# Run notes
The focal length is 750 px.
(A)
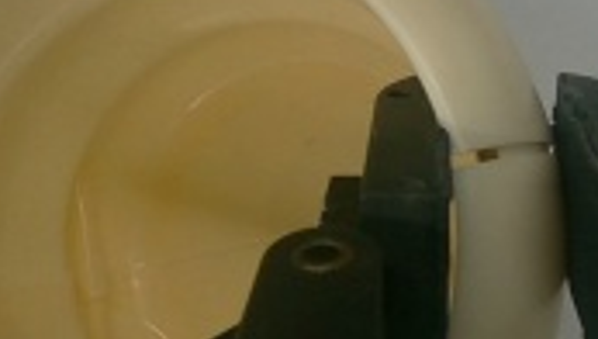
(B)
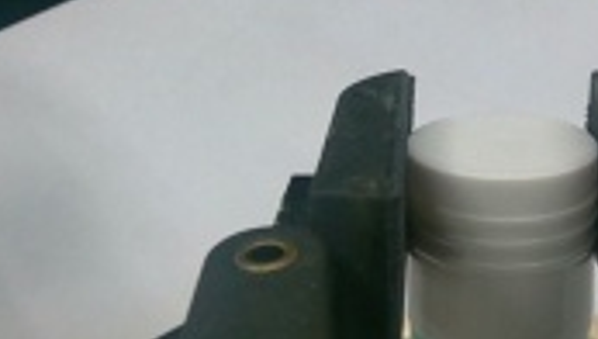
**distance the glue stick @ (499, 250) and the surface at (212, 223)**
10.7 inches

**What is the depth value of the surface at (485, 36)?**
16.0 inches

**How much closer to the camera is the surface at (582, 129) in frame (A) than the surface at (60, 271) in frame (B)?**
10.2 inches

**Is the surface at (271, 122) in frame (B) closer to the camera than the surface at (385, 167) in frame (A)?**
no

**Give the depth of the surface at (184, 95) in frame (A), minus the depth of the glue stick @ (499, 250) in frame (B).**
3.3 inches

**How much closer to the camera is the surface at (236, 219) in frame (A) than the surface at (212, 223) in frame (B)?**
6.7 inches

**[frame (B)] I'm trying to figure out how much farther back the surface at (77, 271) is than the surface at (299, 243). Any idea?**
10.6 inches

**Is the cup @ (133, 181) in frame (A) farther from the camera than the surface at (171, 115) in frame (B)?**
no

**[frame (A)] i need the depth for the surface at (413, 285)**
3.0 inches

